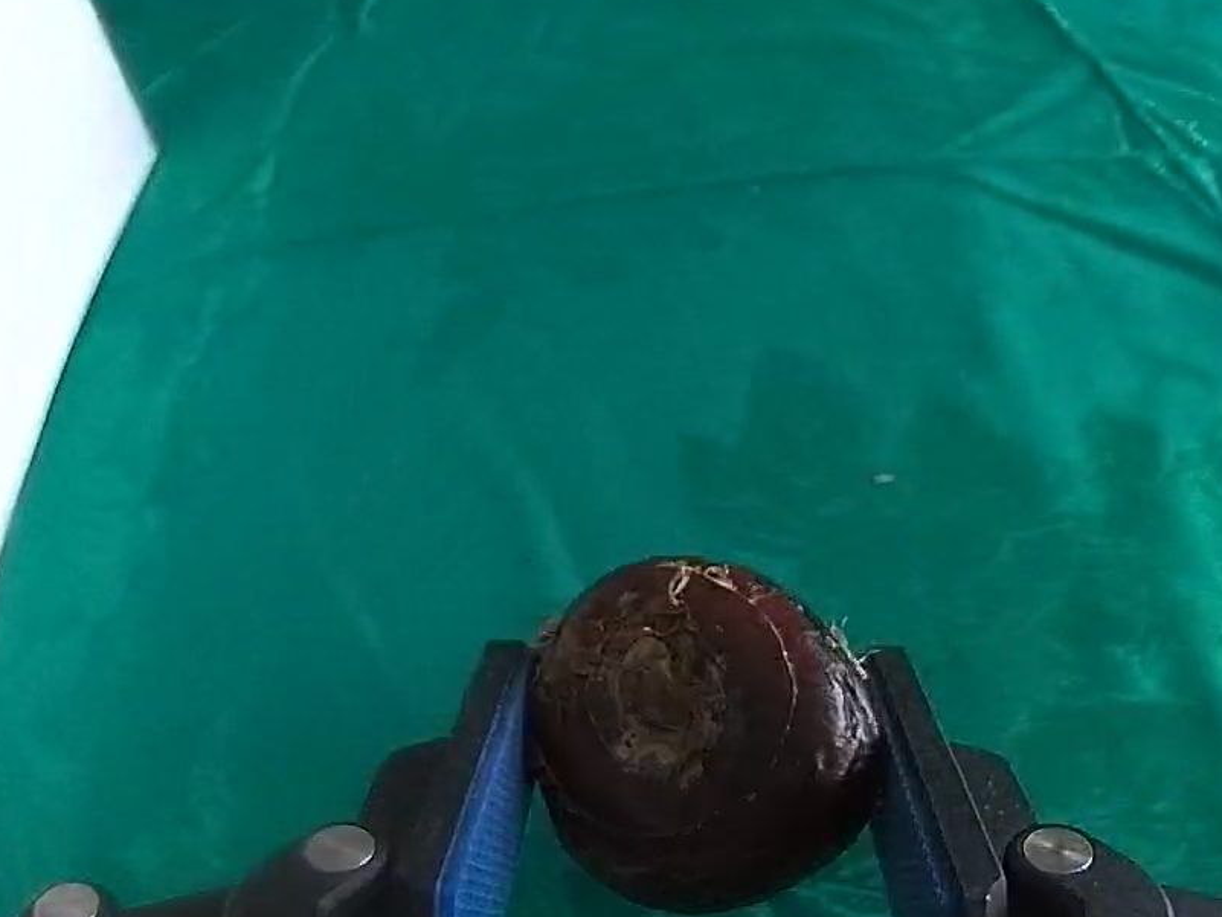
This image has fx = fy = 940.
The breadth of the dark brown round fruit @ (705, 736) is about 3.9 cm.
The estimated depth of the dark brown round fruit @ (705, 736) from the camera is 9.8 cm.
